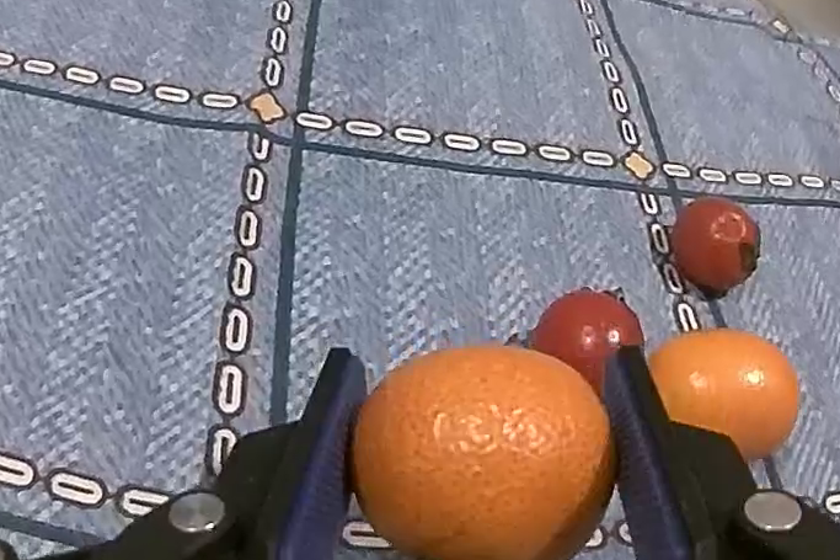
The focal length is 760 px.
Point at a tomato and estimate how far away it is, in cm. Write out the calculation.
Position in the image: (713, 241)
Endpoints: (700, 287), (730, 202)
Size in the image = sqrt((730 - 700)^2 + (287 - 202)^2) = 90 px
Actual size ≈ 2.7 cm
Depth = focal length * actual size / size in the image = 760 * 2.7 / 90 = 22.8 cm
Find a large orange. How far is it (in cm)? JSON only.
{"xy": [481, 458], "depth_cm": 9.7}
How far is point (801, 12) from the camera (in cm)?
41.4
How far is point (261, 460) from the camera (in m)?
0.089
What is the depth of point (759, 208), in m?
0.264
